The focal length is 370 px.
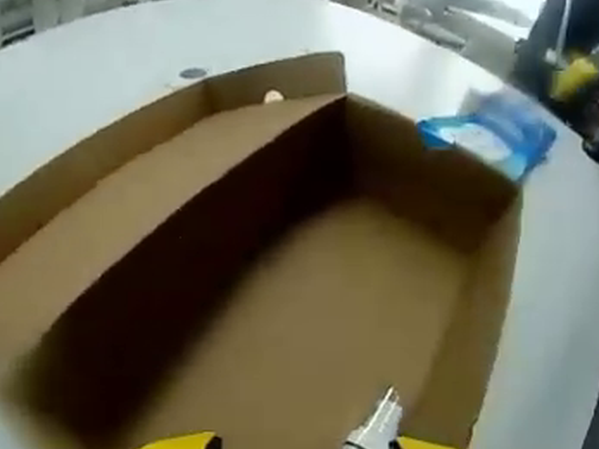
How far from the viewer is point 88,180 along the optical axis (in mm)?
257

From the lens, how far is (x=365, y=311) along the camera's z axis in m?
0.23

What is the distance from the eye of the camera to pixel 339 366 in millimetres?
205

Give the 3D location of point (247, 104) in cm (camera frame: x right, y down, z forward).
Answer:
(-4.8, -11.2, 32.3)

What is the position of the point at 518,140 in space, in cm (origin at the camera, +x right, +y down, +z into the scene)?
(28.9, -12.0, 41.3)

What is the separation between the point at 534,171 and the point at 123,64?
627mm

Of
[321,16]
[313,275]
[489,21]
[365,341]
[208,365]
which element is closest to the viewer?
[208,365]

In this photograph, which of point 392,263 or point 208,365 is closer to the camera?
point 208,365

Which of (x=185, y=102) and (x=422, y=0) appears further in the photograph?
(x=422, y=0)

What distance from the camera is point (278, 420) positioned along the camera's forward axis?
0.581 ft

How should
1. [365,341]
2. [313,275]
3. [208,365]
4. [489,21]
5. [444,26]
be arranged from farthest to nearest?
[444,26] → [489,21] → [313,275] → [365,341] → [208,365]

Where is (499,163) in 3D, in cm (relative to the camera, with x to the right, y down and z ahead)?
(21.7, -7.3, 35.2)

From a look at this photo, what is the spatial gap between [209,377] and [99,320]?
7.8cm

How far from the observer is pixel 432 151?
25.6cm

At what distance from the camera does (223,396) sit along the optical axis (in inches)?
7.18

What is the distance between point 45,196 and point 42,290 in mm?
126

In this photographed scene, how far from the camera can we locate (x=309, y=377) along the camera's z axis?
0.20m

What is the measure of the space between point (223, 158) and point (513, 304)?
256 mm

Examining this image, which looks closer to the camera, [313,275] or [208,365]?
[208,365]

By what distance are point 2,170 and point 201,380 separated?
1.052 ft

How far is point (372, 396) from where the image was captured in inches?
7.63

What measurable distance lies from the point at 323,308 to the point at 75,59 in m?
0.59

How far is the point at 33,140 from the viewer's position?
327mm
